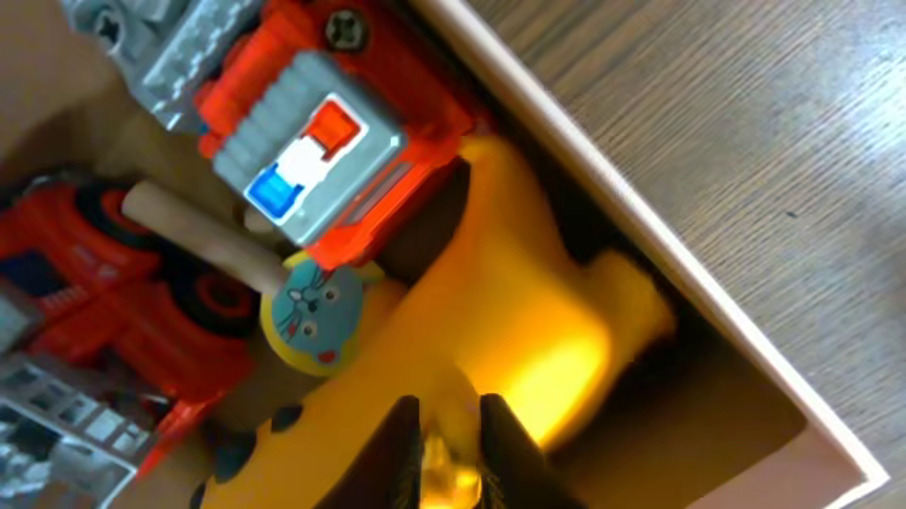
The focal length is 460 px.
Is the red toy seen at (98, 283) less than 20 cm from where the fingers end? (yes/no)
yes
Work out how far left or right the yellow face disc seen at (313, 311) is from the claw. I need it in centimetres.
left by 5.2 cm
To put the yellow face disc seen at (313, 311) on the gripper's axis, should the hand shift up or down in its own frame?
down
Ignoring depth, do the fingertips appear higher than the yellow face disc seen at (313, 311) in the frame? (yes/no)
no
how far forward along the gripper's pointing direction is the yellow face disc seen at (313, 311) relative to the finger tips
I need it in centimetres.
7.4 cm
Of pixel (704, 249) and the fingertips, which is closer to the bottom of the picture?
the fingertips
